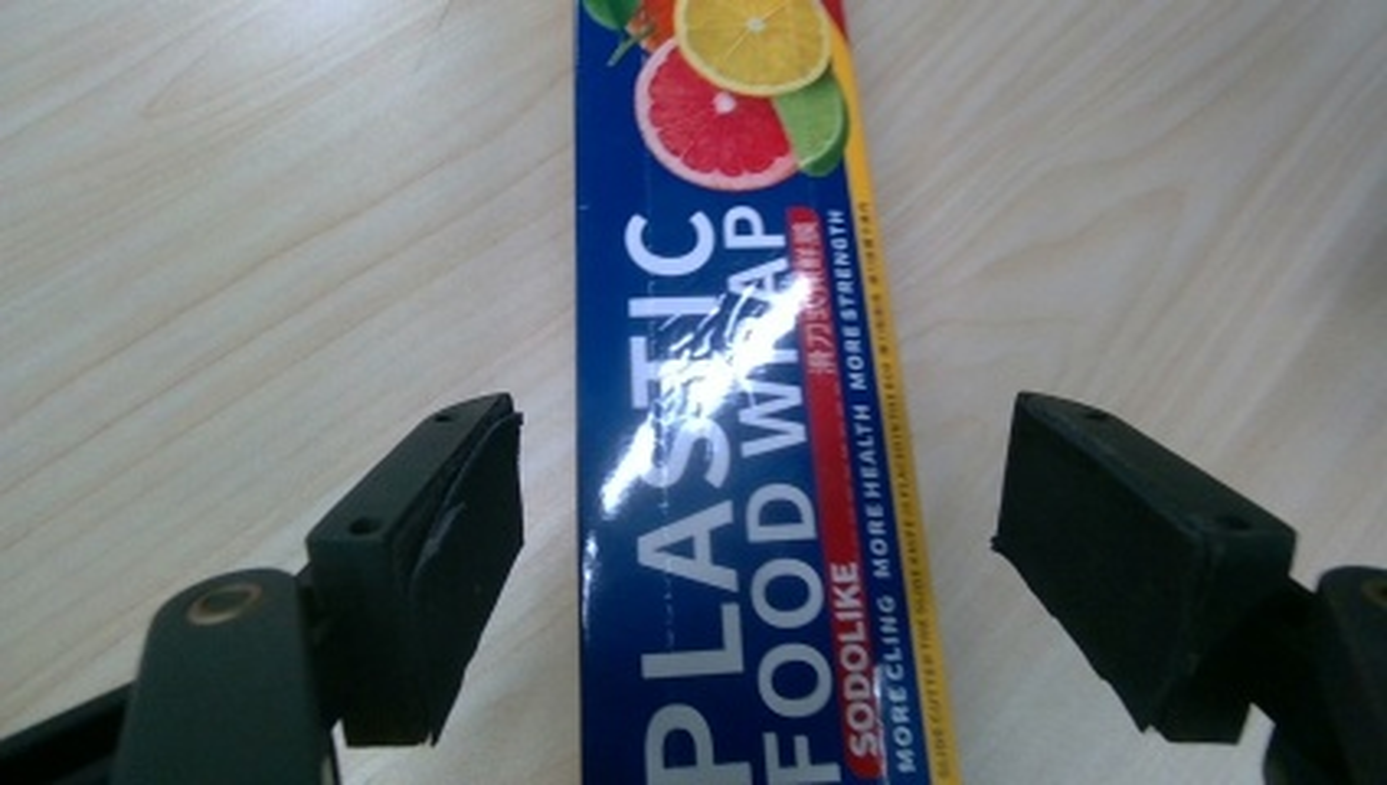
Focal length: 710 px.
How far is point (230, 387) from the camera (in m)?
0.15
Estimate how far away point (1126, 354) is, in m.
0.18
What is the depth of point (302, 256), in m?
0.16
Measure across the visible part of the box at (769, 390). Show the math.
Physical size ≈ 4.9 cm
Edge pixels: (579, 394), (900, 388)
Size in the image = sqrt((900 - 579)^2 + (394 - 388)^2) = 321 px
